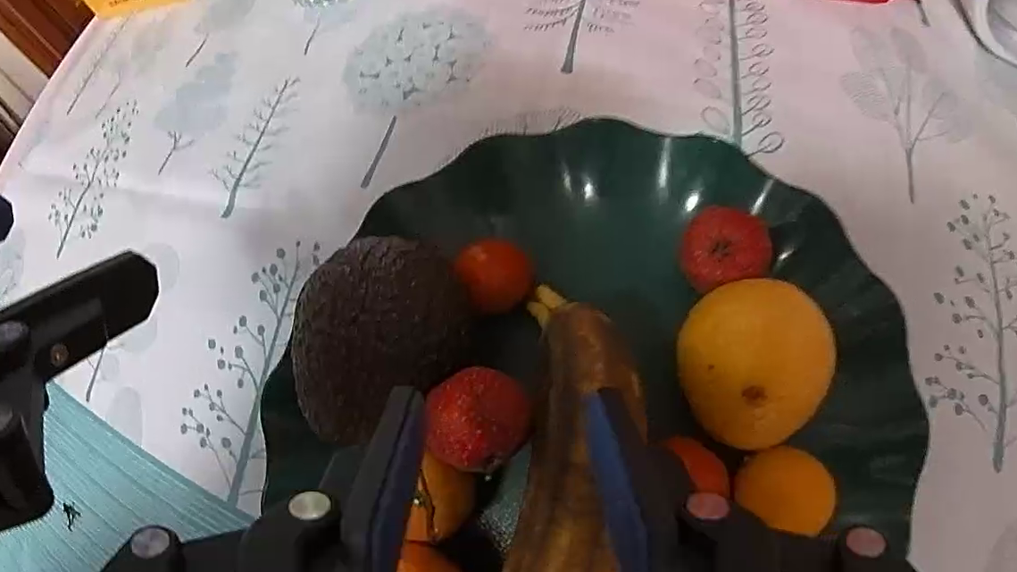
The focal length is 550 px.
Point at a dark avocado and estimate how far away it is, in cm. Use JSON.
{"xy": [381, 315], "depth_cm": 16.1}
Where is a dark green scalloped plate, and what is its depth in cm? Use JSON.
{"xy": [600, 198], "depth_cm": 21.3}
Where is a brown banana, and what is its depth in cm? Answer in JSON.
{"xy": [560, 569], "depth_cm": 12.9}
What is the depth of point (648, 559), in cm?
7.0
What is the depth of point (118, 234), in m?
0.284
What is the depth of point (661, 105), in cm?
24.5
